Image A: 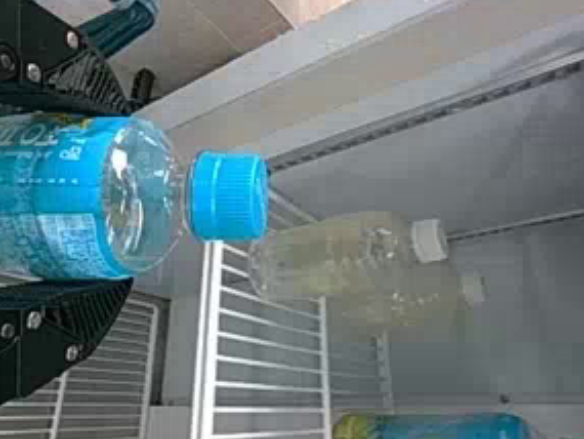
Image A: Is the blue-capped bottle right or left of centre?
left

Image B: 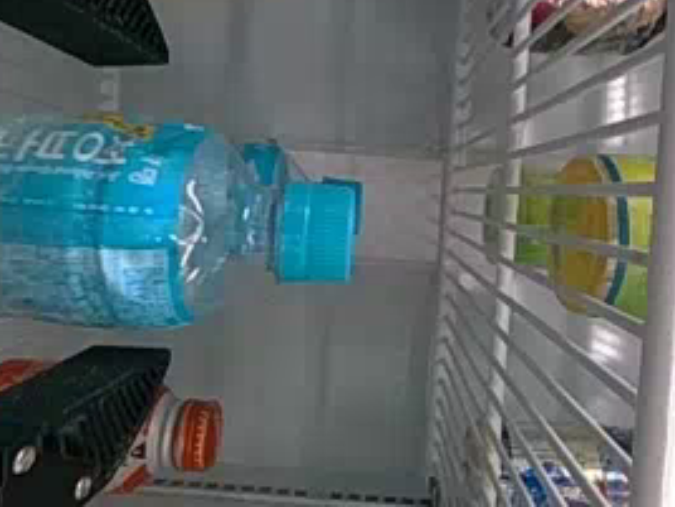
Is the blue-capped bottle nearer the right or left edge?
left

